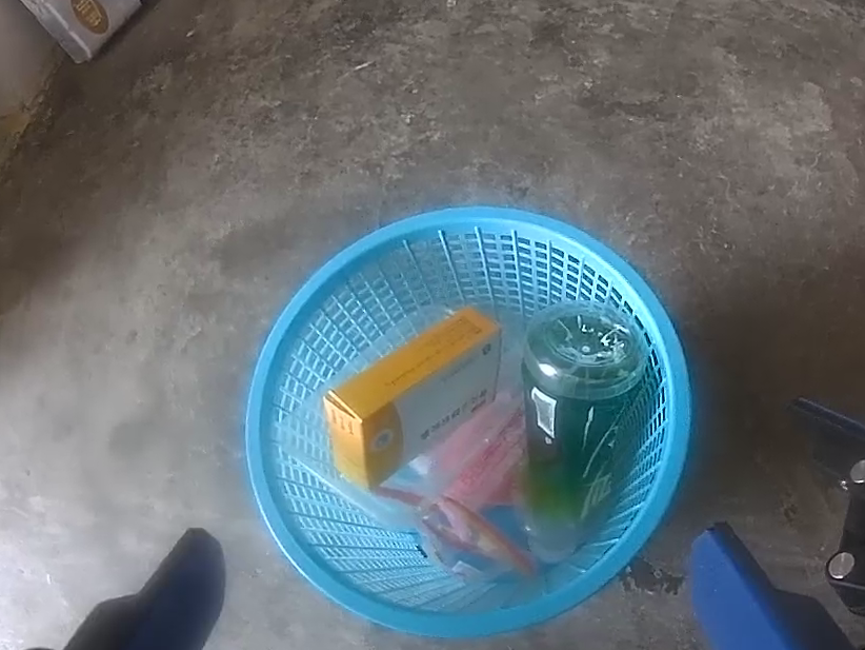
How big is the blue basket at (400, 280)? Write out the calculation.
True size: about 24.9 cm
Edge pixels: (314, 585), (621, 260)
Size in pixels = sqrt((621 - 314)^2 + (585 - 260)^2) = 447 px
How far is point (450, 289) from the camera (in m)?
0.45
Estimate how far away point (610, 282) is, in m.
0.37
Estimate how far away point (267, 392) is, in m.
0.38
